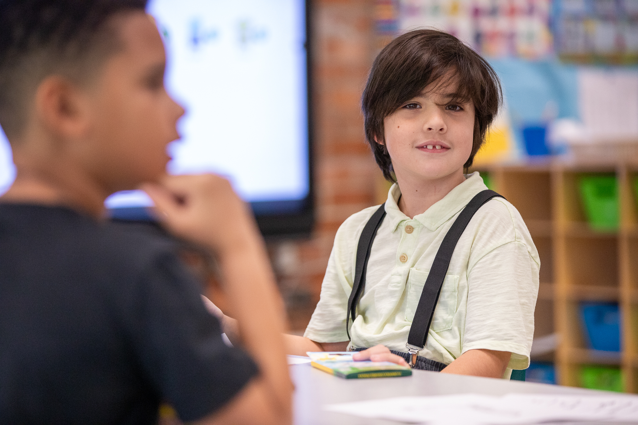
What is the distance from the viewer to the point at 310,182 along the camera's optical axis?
19.1 ft

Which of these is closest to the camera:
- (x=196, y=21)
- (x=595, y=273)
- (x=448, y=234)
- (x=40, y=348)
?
(x=40, y=348)

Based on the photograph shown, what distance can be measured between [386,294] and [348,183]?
435 cm

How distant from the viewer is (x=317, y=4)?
6.44 metres

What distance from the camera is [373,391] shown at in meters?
1.65

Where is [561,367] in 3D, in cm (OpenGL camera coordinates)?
(109, -69, -610)

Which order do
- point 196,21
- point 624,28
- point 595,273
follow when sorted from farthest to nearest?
point 624,28, point 595,273, point 196,21

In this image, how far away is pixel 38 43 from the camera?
1.18m

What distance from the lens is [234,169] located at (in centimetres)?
537

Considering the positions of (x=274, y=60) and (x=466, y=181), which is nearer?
(x=466, y=181)

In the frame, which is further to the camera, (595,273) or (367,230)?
(595,273)

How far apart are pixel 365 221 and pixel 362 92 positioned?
269 mm

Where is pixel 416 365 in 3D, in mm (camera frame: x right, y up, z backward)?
(156, -245, -2176)

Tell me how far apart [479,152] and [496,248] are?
77cm

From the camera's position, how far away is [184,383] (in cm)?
108

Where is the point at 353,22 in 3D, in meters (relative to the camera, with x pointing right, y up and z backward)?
(0.17, 0.94, -6.71)

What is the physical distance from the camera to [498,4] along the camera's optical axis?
7.20 metres

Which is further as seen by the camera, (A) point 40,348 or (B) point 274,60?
(B) point 274,60

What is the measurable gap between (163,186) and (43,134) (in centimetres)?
13

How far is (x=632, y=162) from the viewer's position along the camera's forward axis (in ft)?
18.8

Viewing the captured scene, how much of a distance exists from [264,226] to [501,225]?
3382 millimetres

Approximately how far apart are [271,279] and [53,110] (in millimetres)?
278

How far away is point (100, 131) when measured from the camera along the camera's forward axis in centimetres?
117
